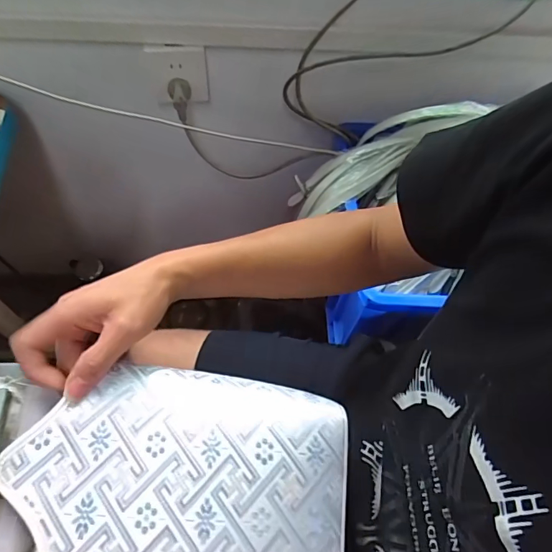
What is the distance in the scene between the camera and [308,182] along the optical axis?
74.9cm

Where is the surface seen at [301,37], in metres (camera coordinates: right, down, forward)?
(0.035, -0.342, 0.617)

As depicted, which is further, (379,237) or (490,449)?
(379,237)

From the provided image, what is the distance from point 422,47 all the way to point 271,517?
62.2cm

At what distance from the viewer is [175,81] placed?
24.79 inches

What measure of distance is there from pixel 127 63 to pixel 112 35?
1.57 inches

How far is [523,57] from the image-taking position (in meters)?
0.673

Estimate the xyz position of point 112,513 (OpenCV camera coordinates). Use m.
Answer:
(-0.116, 0.168, 0.301)

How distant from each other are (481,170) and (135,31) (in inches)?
19.91

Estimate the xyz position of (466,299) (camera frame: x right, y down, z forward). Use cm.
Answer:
(13.2, 1.6, 30.6)

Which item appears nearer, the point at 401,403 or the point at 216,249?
the point at 401,403

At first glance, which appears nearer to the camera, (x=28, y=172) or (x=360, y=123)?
(x=360, y=123)

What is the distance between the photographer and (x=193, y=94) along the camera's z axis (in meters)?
0.670

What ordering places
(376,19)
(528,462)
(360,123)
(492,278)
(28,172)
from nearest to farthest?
(528,462) → (492,278) → (376,19) → (360,123) → (28,172)

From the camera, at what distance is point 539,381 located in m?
0.234

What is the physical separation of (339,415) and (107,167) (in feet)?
2.012

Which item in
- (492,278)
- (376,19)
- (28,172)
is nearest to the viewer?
(492,278)

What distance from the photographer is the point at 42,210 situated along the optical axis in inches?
37.61

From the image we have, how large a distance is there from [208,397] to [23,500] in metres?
0.147

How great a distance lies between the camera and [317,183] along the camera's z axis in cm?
73.6

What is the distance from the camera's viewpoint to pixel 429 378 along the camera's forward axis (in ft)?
1.063

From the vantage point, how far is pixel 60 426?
1.049ft

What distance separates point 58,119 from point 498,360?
0.669 meters
